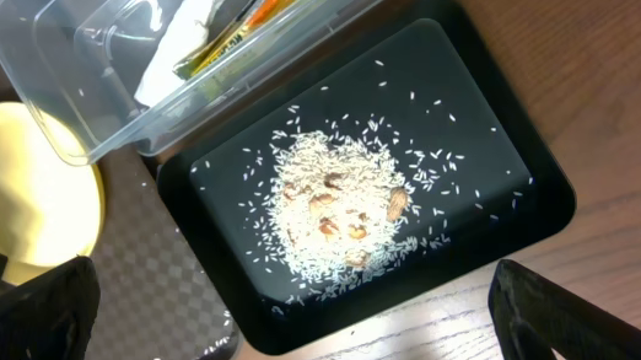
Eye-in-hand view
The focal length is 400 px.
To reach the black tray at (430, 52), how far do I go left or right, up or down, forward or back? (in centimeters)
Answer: right by 10.7, up by 1.2, forward by 23.6
